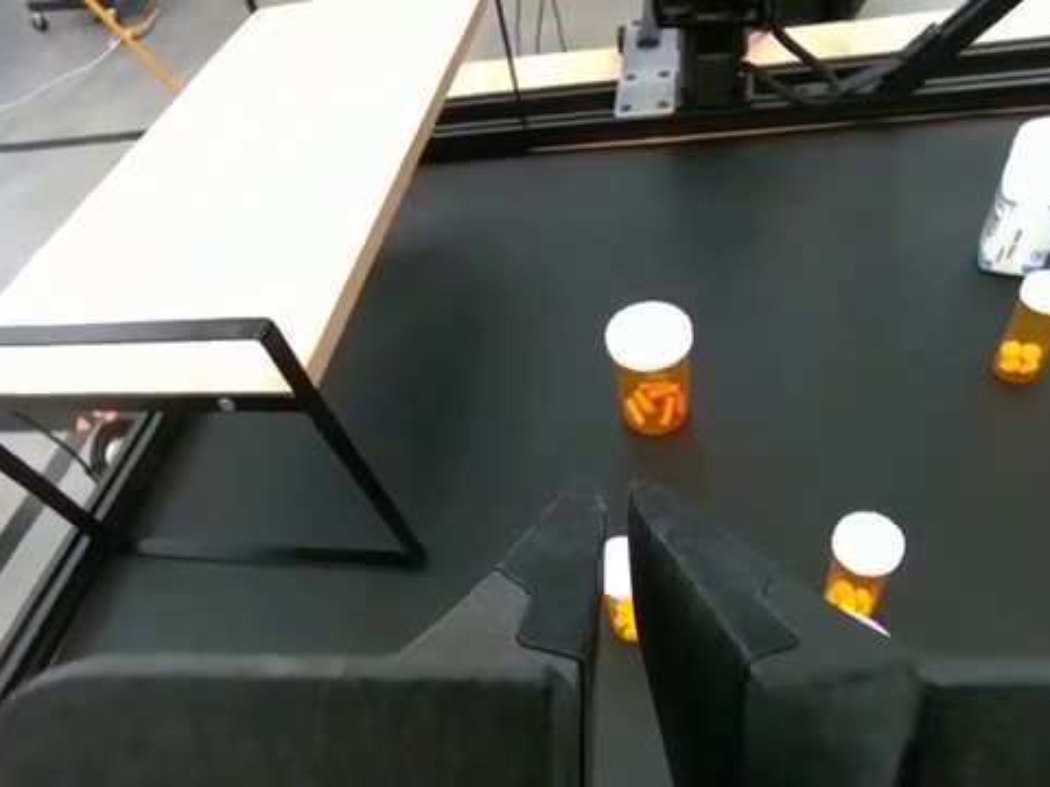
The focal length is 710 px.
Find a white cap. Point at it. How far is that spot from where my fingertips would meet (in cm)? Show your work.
Where the fingertips would meet: at (612, 525), depth ~ 11.0 cm
White cap: at (650, 335), depth ~ 37.3 cm
Forward = object depth - fingertip depth = 37.3 - 11.0 = 26.3 cm
Right of the fingertips ~ 4.5 cm
Down from the fingertips ~ -5.4 cm
Distance = sqrt(forward**2 + right**2 + down**2) = sqrt(26.3**2 + 4.5**2 + (-5.4)**2) = 27.2 cm
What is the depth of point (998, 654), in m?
0.308
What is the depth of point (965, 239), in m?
0.470
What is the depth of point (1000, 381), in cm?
39.6
